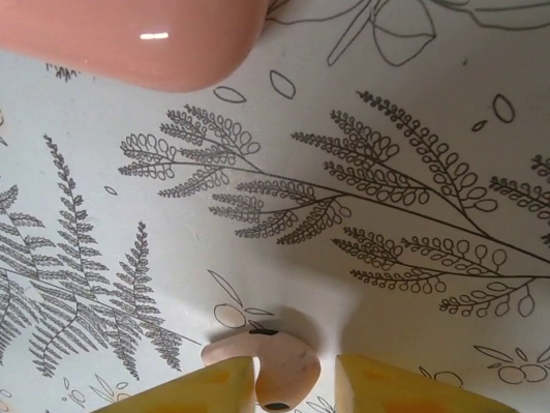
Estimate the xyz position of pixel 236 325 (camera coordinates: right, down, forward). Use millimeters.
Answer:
(-10, 30, 100)

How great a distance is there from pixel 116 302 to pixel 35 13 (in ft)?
0.258

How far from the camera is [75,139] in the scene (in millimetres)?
90

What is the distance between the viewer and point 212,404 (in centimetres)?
6.8

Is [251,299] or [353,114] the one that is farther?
[251,299]

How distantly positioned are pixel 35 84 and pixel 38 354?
0.330 feet

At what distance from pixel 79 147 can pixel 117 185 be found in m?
0.012

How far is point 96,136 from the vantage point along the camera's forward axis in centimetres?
8.8

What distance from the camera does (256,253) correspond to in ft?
0.286

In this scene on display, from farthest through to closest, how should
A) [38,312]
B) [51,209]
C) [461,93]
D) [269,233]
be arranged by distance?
1. [38,312]
2. [51,209]
3. [269,233]
4. [461,93]

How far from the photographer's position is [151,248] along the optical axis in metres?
0.098

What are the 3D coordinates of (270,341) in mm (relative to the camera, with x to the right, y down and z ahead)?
(-1, 31, 92)

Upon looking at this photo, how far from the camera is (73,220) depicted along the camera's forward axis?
103 mm

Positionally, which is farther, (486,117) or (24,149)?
(24,149)

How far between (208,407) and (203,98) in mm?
55

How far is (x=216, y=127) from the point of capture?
77mm

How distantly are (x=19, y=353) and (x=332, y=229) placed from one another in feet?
0.437

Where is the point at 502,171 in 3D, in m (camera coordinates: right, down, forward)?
(0.036, -0.006, 0.063)

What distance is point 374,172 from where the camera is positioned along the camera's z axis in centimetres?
7.0

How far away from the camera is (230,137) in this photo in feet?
0.252

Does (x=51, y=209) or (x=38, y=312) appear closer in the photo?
(x=51, y=209)

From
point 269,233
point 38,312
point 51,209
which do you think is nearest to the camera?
point 269,233

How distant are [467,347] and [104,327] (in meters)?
0.099
